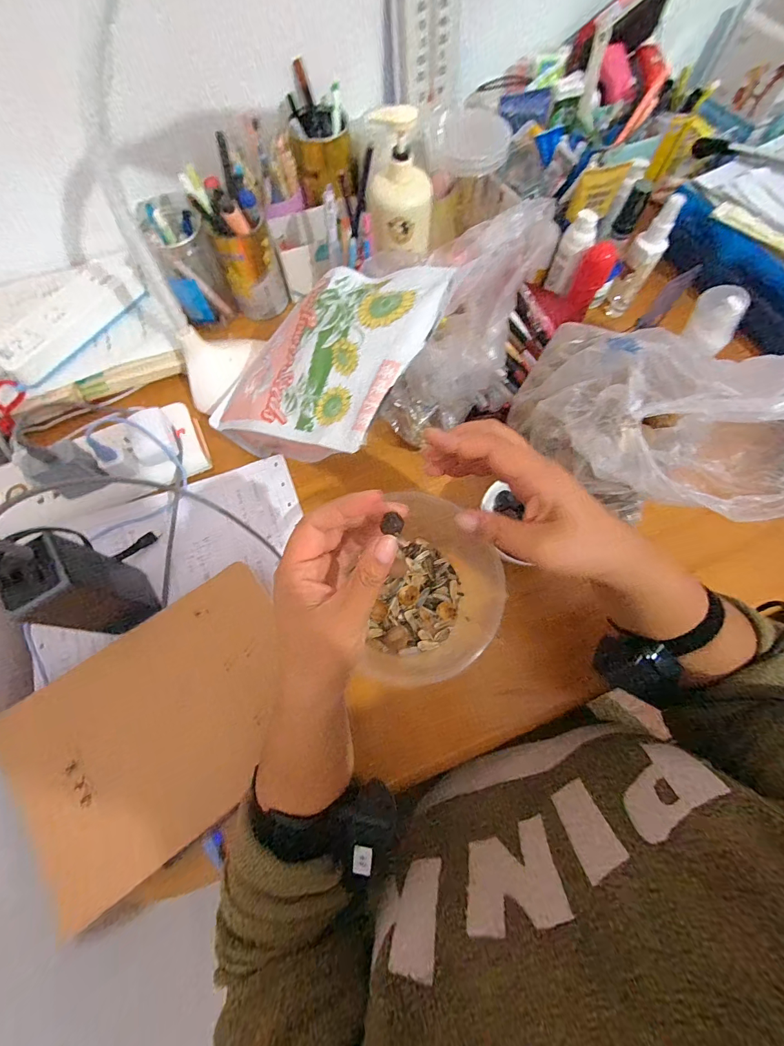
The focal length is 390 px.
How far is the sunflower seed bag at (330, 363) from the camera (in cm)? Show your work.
Edge pixels: (421, 265), (287, 458)
Actual span ≈ 22.0 cm
Span in the image = sqrt((421 - 287)^2 + (458 - 265)^2) = 235 px
Distance = focal length * actual span / span in the image = 390 * 22.0 / 235 = 36.5 cm
